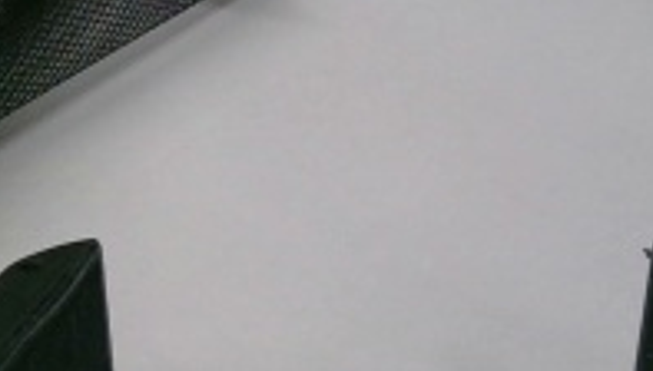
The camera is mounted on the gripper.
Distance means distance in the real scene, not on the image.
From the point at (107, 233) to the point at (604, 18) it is 23.8 cm.
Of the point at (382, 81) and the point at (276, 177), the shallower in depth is the point at (276, 177).
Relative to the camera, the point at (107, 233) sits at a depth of 23.5 cm.
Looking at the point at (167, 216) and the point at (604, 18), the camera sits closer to the point at (167, 216).
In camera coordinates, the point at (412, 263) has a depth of 21.8 cm.
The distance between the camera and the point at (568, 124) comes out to 27.0 cm.
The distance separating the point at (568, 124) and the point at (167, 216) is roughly 14.9 cm.
